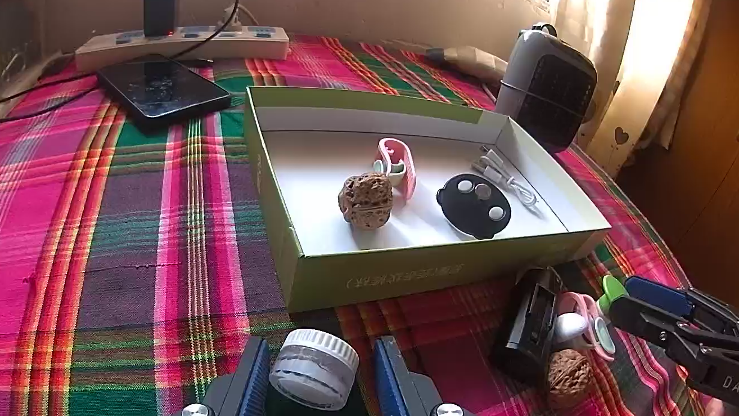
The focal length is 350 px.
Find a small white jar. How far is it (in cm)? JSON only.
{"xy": [315, 365], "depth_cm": 10.4}
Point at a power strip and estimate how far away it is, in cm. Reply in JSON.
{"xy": [253, 42], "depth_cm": 32.7}
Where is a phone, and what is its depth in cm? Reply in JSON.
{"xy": [159, 93], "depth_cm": 23.6}
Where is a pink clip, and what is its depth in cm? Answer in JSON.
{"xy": [393, 151], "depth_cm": 21.3}
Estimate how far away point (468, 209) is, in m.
0.19
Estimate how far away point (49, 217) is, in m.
0.15
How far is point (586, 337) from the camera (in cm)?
14.4
